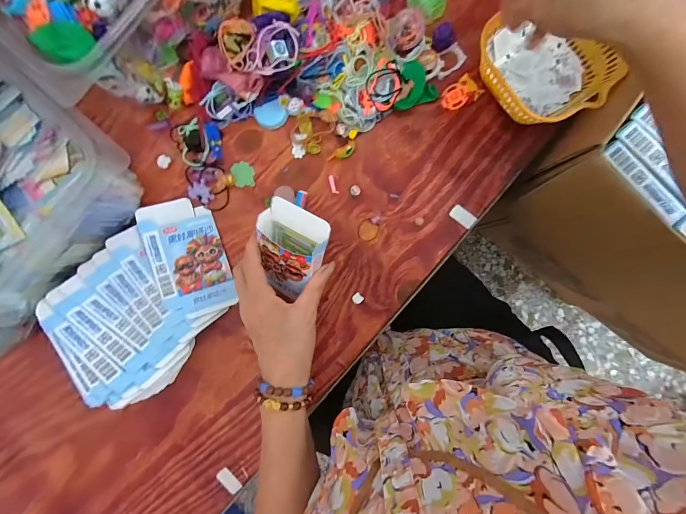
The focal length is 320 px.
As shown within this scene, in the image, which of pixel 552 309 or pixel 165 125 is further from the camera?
pixel 552 309

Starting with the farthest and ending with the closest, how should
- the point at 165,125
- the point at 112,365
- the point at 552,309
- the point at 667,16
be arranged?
the point at 552,309
the point at 165,125
the point at 112,365
the point at 667,16

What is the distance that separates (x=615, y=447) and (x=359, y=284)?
271mm

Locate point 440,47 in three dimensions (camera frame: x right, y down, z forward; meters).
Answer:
(0.122, -0.262, 0.402)

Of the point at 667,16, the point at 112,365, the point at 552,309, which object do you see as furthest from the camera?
the point at 552,309

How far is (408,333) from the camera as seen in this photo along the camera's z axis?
44.7cm

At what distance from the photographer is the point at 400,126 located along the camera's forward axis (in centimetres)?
40.6

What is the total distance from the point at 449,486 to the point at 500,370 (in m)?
0.109

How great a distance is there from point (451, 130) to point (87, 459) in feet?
2.031

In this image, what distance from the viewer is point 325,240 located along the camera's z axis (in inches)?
12.14

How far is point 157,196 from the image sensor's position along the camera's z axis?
1.341 ft

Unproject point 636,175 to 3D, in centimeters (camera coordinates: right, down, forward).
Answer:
(27.4, -7.6, 30.0)

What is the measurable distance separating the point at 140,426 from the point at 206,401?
0.092 m

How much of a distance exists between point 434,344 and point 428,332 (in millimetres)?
27

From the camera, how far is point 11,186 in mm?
371

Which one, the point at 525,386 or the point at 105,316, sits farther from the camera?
the point at 105,316

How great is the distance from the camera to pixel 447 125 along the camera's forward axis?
403mm

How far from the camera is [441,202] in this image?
1.321ft

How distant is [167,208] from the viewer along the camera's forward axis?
40.3 cm

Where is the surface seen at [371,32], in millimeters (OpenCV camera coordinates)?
(34, -267, 382)

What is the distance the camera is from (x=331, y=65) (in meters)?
0.383

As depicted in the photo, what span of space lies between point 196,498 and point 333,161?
45.8 cm

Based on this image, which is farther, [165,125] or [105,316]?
[165,125]
